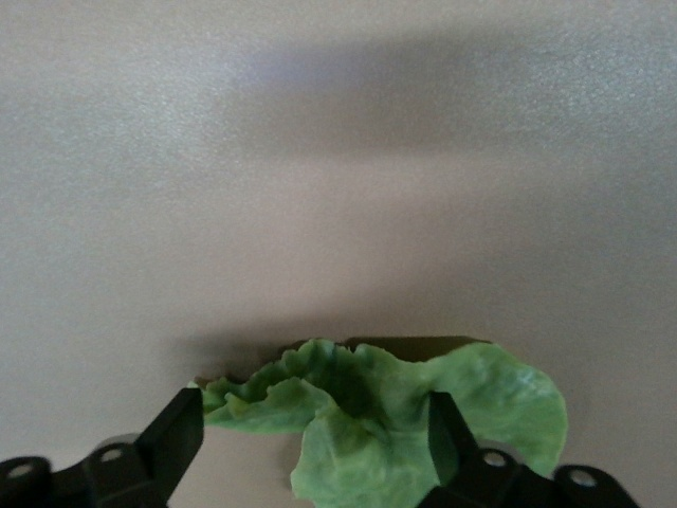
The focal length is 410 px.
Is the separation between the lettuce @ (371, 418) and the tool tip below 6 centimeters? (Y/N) Y
